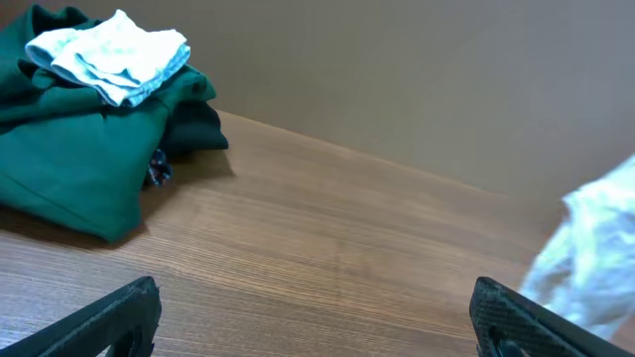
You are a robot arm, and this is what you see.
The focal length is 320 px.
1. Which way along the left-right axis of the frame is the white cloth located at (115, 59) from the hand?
Left
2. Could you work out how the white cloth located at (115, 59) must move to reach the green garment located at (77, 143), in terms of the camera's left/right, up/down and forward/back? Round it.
Left: 0.01 m, down: 0.09 m and back: 0.04 m
